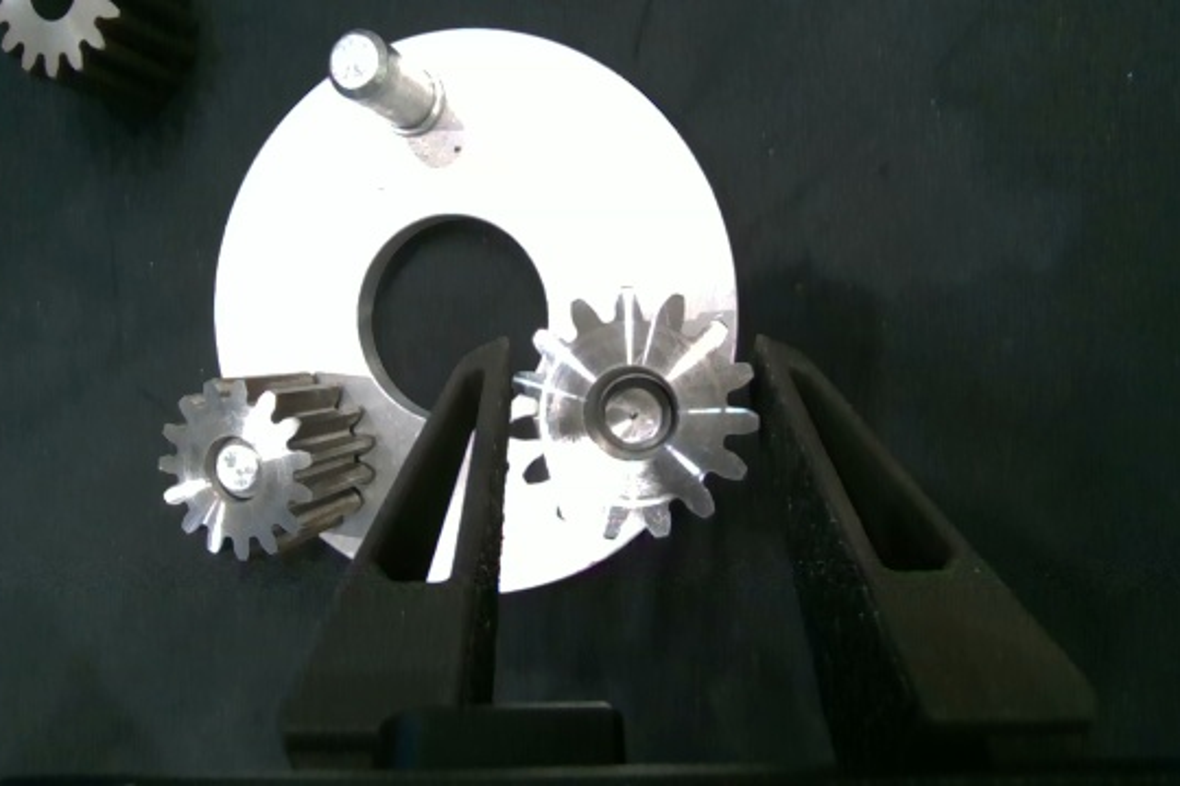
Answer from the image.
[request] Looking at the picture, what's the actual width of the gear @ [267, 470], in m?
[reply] 0.041
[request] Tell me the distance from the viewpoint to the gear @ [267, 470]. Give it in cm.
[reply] 15.8
